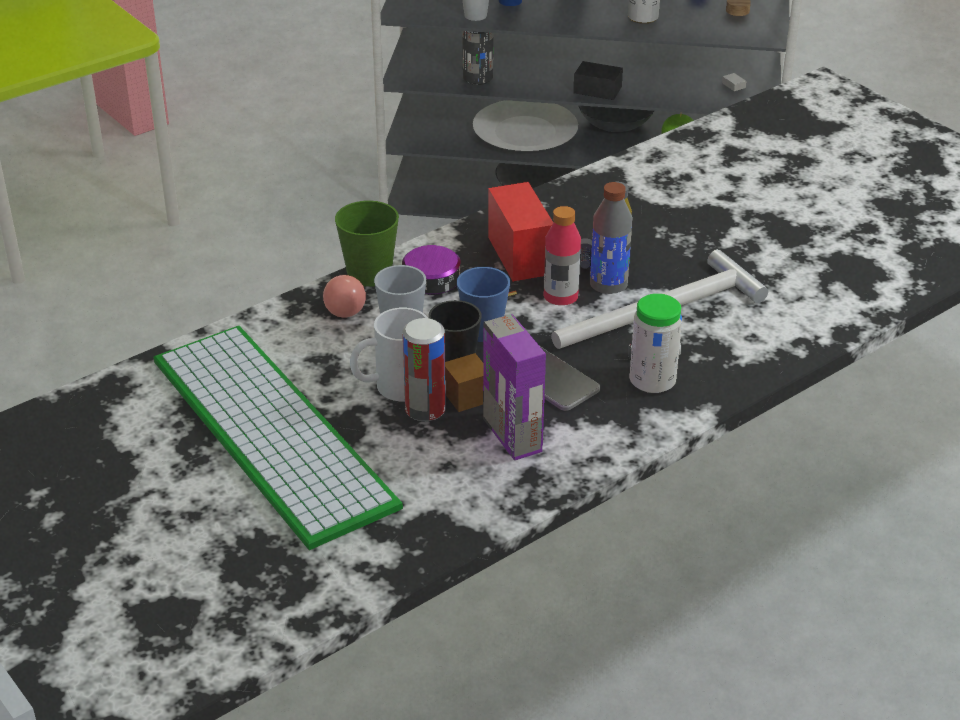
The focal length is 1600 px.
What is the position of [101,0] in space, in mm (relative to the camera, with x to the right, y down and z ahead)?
(-835, -793, 3534)

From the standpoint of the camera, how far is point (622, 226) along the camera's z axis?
2.244m

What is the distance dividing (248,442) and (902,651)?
1.230m

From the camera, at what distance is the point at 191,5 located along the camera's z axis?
4.563 metres

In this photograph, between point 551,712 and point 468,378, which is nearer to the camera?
point 468,378

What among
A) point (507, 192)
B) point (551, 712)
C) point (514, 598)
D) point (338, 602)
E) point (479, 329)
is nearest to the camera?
point (338, 602)

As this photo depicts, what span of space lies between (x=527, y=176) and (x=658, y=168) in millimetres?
1241

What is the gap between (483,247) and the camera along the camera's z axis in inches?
94.71

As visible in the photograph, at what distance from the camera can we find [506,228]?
231.6 cm

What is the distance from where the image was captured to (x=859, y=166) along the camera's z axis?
2.594 m

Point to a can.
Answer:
[435,267]

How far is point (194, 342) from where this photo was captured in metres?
2.194

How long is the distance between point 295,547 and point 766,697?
1.006 meters

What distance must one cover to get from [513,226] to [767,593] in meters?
0.872

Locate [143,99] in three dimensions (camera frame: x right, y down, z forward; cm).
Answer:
(-82.7, -64.0, 393.6)

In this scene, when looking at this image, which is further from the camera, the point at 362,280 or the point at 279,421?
the point at 362,280

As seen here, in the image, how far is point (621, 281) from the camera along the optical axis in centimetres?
230.4

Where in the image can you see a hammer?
(683, 293)

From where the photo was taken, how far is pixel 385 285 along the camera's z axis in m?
2.191
